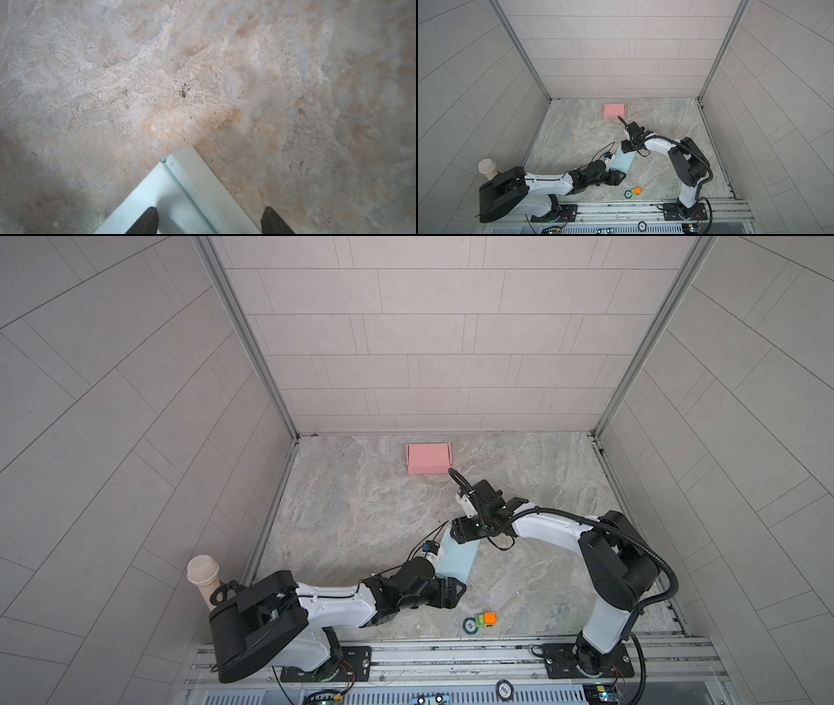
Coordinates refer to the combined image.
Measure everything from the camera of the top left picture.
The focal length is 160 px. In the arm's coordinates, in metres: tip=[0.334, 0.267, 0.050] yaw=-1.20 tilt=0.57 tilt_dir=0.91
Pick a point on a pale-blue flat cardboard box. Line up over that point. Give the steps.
Pale-blue flat cardboard box: pixel (184, 194)
Going straight down, the gripper lands at: (204, 216)
Error right in the picture ≈ -0.010 m
Error up in the picture ≈ 0.013 m
Picture right, in the arm's axes = (cos(yaw), sin(yaw)) = (cos(-1.20), sin(-1.20)) = (0.362, -0.932)
Picture up, in the arm's axes = (-sin(yaw), cos(yaw)) = (0.932, 0.362)
Move = error right × picture right + error up × picture up = -0.010 × (0.362, -0.932) + 0.013 × (0.932, 0.362) = (0.008, 0.014) m
Goal = tip + move = (0.334, 0.267) + (0.008, 0.014) = (0.342, 0.281) m
Distance to move = √(0.008² + 0.014²) = 0.016 m
Lined up already (within 0.02 m)? 0.016 < 0.02, so yes
